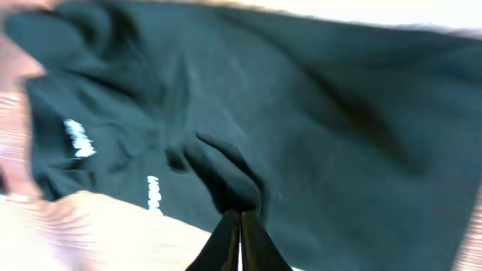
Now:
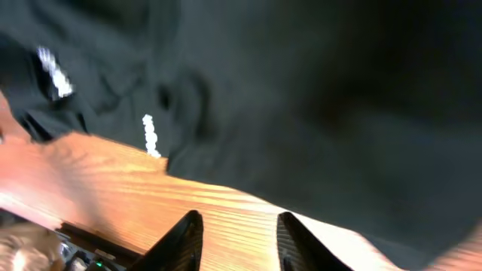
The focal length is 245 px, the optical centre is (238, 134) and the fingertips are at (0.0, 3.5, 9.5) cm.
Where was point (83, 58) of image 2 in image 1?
[107, 126]
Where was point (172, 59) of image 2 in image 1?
[179, 128]
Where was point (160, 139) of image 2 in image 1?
[162, 197]
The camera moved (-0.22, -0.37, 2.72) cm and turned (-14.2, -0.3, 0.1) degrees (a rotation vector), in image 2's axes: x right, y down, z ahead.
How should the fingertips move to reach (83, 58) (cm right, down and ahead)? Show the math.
In image 1: (107, 126)
Lens distortion: small
Without the rotation = (107, 126) rotated by (14.2, 0.3, -0.1) degrees = (103, 64)
Disparity in x = 103 − 83 = 20 px
Pixels from centre = 103 − 238 = -135 px
Depth = (focal length × move right − pixels from centre × move ahead) ÷ disparity = (245 × (-0.22) − (-135) × 2.72) ÷ 20 = (-53.9 − (-367.2)) ÷ 20 = 313.3 ÷ 20 = 15.7 cm
Right of the camera = (x − centre x) × depth ÷ focal length = (83 − 238) × 15.7 ÷ 245 = -9.9 cm
Down from the camera = (y − centre y) × depth ÷ focal length = (58 − 134) × 15.7 ÷ 245 = -4.9 cm
From the fingertips = (right, down, depth) − fingertips = (-9.9, -4.9, 15.7) − (0.0, 3.5, 9.5) = (-9.9, -8.4, 6.2) cm
If I closed now, would that point be between the fingertips? no
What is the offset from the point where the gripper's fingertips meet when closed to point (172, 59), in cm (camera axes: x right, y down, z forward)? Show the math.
In image 1: (179, 128)
Lens distortion: small
Without the rotation = (179, 128) rotated by (14.2, 0.3, -0.1) degrees = (178, 66)
Disparity in y = 66 − 59 = 7 px, too small to triangulate
Estimated depth ≈ 14.1 cm
Right of the camera = (x − centre x) × depth ÷ focal length = (172 − 238) × 14.1 ÷ 245 = -3.8 cm
Down from the camera = (y − centre y) × depth ÷ focal length = (59 − 134) × 14.1 ÷ 245 = -4.3 cm
From the fingertips = (right, down, depth) − fingertips = (-3.8, -4.3, 14.1) − (0.0, 3.5, 9.5) = (-3.8, -7.8, 4.6) cm
If I closed now, would that point be between the fingertips? no
